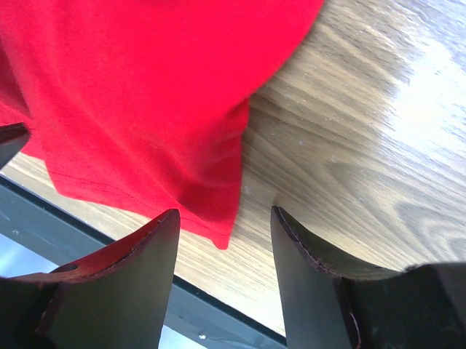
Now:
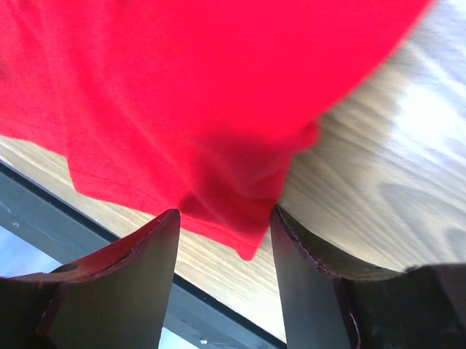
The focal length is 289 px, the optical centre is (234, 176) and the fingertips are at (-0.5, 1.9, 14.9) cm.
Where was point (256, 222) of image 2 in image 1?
[224, 210]
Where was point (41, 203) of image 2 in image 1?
[36, 210]
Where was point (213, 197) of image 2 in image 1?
[178, 189]
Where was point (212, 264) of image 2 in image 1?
[196, 257]
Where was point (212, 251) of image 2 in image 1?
[193, 244]
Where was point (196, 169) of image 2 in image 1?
[155, 162]
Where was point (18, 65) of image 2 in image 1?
out of view
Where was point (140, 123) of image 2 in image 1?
[101, 122]
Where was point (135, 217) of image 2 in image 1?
[119, 216]
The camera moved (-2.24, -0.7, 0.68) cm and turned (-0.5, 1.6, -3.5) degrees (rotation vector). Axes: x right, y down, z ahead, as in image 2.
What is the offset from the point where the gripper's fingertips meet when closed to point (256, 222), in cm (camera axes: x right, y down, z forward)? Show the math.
Match in image 1: (224, 210)
Lens distortion: small
With the camera's turn undone = (224, 210) rotated by (0.5, -1.6, 3.5) degrees = (214, 207)
Shift in x = 214 − 256 = -42 px
Pixels from centre = 214 − 234 = -20 px
Depth = (focal length × move right − pixels from centre × move ahead) ÷ shift = (289 × (-2.24) − (-20) × 0.68) ÷ (-42) = (-647.36 − (-13.6)) ÷ (-42) = -633.76 ÷ (-42) = 15.1 cm
Right of the camera = (x − centre x) × depth ÷ focal length = (256 − 234) × 15.1 ÷ 289 = 1.1 cm
Down from the camera = (y − centre y) × depth ÷ focal length = (222 − 176) × 15.1 ÷ 289 = 2.4 cm
From the fingertips = (right, down, depth) − fingertips = (1.1, 2.4, 15.1) − (-0.5, 1.9, 14.9) = (1.6, 0.5, 0.2) cm
If I closed now, would that point be between the fingertips? yes
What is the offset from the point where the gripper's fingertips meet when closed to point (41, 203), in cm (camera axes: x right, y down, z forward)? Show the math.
Match in image 1: (36, 210)
Lens distortion: small
With the camera's turn undone = (36, 210) rotated by (0.5, -1.6, 3.5) degrees = (22, 195)
Shift in x = 22 − 41 = -19 px
Pixels from centre = 22 − 234 = -212 px
Depth = (focal length × move right − pixels from centre × move ahead) ÷ shift = (289 × (-2.24) − (-212) × 0.68) ÷ (-19) = (-647.36 − (-144.16)) ÷ (-19) = -503.2 ÷ (-19) = 26.5 cm
Right of the camera ≈ -17.9 cm
Down from the camera ≈ 2.5 cm
From the fingertips = (right, down, depth) − fingertips = (-17.9, 2.5, 26.5) − (-0.5, 1.9, 14.9) = (-17.4, 0.6, 11.6) cm
If I closed now, would that point be between the fingertips? no
